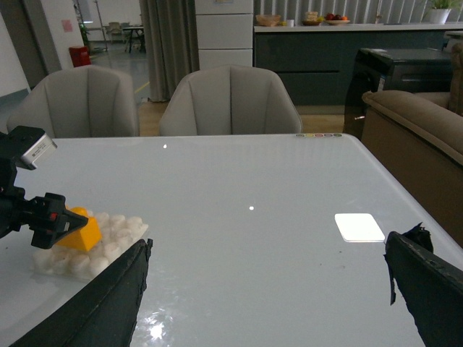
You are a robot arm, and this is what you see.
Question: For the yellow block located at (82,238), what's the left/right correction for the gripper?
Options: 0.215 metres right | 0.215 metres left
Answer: 0.215 metres left

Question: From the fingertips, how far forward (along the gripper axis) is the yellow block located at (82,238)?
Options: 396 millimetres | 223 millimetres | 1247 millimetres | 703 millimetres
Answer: 223 millimetres

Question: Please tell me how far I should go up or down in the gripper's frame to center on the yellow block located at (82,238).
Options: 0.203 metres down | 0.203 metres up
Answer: 0.203 metres down

